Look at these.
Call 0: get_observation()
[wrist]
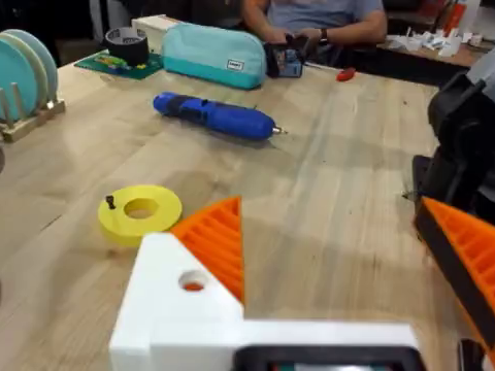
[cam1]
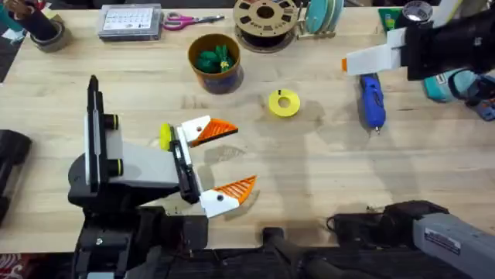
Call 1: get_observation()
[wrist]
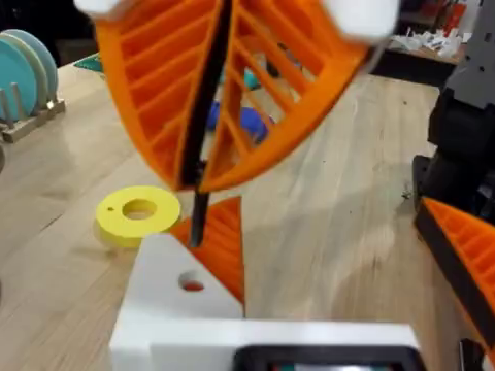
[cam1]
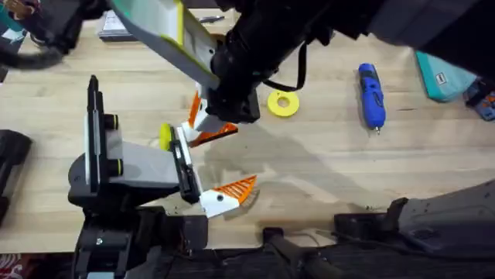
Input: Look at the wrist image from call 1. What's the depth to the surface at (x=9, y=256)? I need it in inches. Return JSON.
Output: {"result_in": 14.1}
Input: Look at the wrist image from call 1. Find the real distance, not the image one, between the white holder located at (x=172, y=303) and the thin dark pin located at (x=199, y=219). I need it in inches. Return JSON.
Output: {"result_in": 1.4}
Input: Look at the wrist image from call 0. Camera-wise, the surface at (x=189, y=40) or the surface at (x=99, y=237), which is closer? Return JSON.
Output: {"result": "surface at (x=99, y=237)"}
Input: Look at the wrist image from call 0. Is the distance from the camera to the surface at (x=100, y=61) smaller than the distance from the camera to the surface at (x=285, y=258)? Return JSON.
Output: {"result": false}
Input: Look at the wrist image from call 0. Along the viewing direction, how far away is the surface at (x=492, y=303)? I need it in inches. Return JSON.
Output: {"result_in": 5.9}
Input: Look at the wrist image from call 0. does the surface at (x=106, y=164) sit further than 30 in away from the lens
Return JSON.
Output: {"result": false}
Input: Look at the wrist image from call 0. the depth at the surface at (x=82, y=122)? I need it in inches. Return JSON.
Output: {"result_in": 23.3}
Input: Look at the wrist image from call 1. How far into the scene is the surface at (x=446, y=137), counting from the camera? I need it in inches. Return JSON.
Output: {"result_in": 16.6}
